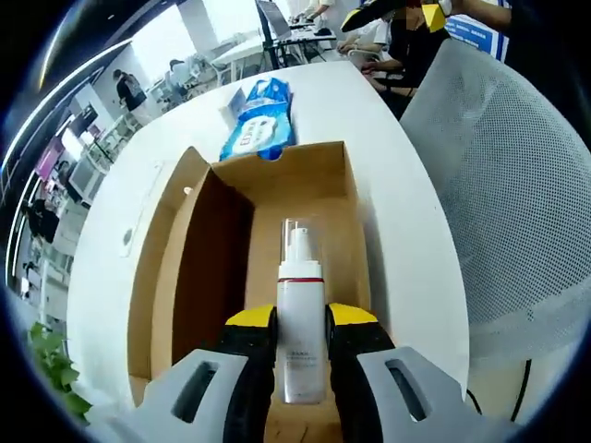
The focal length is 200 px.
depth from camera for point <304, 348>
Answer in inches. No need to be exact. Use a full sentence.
The distance between the camera and point <304, 348> comes out to 3 inches.
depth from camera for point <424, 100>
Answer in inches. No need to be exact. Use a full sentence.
The distance between the camera and point <424, 100> comes out to 10 inches.
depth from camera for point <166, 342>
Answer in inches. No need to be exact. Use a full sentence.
The distance between the camera and point <166, 342> comes out to 5 inches.
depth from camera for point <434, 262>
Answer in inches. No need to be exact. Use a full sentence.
The distance between the camera and point <434, 262> comes out to 7 inches.
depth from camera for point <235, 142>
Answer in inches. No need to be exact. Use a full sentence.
The distance between the camera and point <235, 142> comes out to 12 inches.
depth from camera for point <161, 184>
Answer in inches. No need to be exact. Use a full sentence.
The distance between the camera and point <161, 184> comes out to 14 inches.
